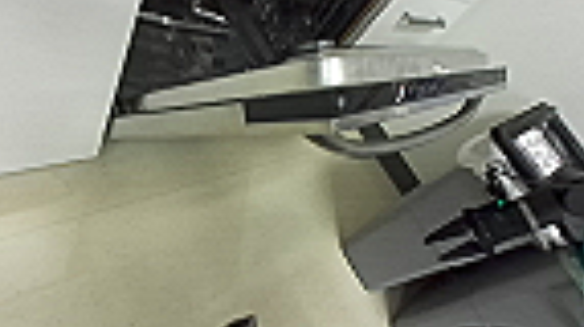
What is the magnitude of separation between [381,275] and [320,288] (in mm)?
209

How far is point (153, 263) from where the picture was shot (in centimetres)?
97.5

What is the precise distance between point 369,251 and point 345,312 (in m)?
0.216

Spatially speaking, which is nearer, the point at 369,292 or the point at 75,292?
the point at 75,292

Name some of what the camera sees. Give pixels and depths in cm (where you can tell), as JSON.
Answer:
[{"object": "dishwasher door", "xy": [324, 79]}, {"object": "pale floor", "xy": [173, 251], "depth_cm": 101.8}]

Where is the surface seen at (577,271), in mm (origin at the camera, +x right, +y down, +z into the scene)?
(576, 218, 712)

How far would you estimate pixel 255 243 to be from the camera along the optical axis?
1.166 m

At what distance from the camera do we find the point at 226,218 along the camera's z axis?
1.160 m

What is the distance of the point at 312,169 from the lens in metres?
1.498

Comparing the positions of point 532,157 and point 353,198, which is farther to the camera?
point 353,198

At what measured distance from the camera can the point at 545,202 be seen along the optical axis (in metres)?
0.563

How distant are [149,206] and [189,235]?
13.7 cm

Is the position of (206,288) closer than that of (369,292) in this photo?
Yes

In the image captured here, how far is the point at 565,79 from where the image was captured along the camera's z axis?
1158 mm

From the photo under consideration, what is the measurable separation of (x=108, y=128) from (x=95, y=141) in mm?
40

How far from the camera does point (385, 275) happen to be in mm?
1193

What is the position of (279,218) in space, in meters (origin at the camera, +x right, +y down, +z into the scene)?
(-0.041, 0.188, 1.256)

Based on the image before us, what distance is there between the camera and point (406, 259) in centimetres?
111.5
